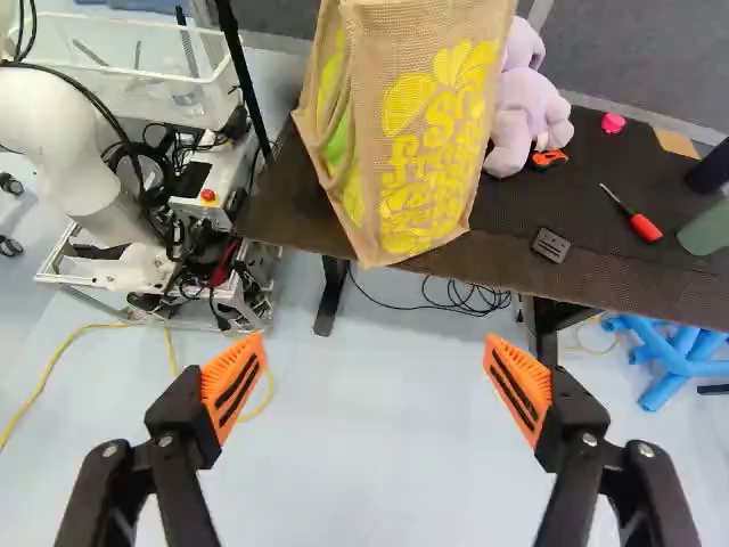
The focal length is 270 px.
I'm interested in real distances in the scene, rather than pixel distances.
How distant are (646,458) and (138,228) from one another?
0.802 metres

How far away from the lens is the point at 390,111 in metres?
0.250

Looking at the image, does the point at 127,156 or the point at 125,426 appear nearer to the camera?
the point at 127,156

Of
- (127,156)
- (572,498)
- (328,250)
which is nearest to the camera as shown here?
(572,498)

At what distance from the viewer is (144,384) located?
912 mm

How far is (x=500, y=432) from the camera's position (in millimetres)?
929

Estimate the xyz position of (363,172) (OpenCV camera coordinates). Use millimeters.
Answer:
(-12, -125, 302)

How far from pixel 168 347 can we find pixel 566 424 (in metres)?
1.201

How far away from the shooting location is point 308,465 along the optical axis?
33.40 inches

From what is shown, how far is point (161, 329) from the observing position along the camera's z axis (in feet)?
3.254

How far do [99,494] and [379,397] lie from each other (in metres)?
0.931

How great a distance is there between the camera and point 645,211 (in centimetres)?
56.7

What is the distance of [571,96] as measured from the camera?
729 mm

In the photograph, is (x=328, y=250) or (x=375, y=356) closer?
(x=328, y=250)

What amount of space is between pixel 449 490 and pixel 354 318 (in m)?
0.638

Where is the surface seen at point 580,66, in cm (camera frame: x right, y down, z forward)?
(53.4, -56.9, 68.6)

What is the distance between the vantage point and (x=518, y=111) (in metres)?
0.520

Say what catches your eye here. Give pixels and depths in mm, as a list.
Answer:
- block (551, 244): 500 mm
- bag (426, 148): 292 mm
- screwdriver (644, 225): 525 mm
